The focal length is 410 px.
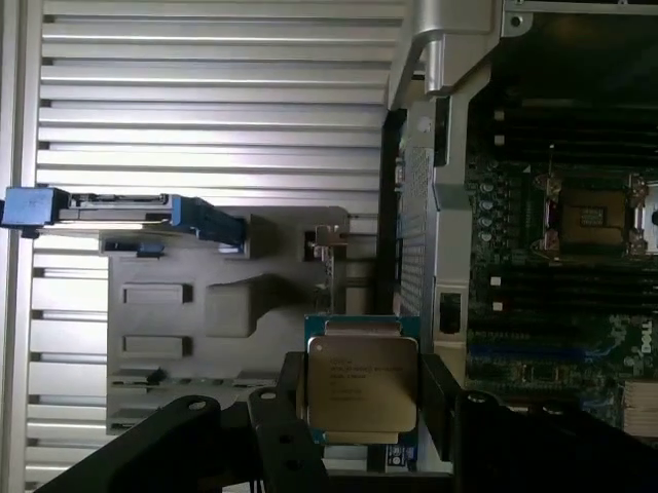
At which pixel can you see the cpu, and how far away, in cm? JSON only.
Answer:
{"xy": [362, 381], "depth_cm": 14.2}

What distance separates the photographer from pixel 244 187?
370 mm

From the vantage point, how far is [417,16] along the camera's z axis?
0.204 meters

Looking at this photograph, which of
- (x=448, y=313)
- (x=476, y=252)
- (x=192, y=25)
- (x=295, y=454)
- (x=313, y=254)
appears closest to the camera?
(x=295, y=454)

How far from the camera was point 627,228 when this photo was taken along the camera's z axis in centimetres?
34.0

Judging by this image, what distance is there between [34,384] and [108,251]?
0.534ft

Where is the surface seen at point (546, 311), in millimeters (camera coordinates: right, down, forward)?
(186, 52, 343)

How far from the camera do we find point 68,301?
1.229ft

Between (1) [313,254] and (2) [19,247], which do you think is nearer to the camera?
(1) [313,254]

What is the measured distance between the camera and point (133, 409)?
1.171ft

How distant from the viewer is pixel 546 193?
343mm

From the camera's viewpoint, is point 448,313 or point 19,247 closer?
point 448,313

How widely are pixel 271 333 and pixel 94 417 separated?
0.187m

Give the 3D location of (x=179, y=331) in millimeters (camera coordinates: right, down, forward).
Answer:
(-134, 72, 363)

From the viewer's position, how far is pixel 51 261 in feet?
1.235

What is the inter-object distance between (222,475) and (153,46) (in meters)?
0.394

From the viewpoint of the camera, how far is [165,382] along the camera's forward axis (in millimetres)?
354

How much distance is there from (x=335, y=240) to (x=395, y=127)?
149 millimetres
